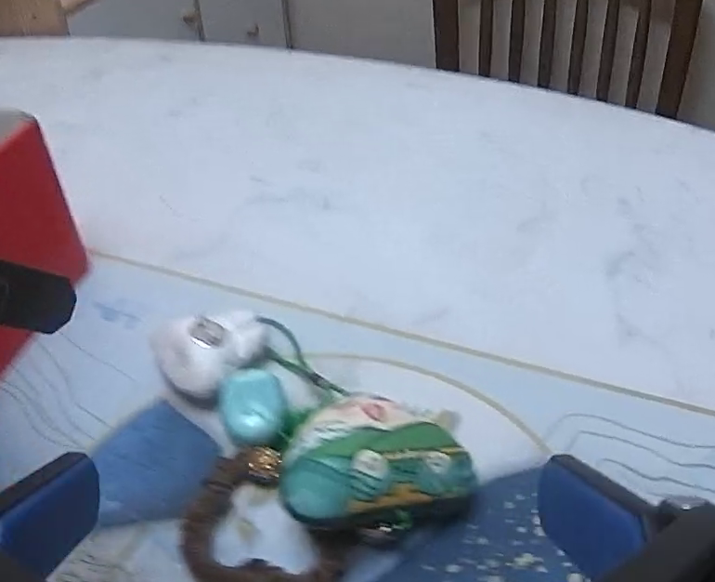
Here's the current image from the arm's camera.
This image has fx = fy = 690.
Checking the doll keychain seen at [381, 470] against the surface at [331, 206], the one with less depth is the doll keychain seen at [381, 470].
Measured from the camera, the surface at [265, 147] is 51 cm away.
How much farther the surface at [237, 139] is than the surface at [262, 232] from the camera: 9 cm.
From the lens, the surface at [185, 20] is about 99 cm away.
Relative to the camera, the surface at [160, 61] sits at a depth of 65 cm.
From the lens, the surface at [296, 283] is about 39 cm away.
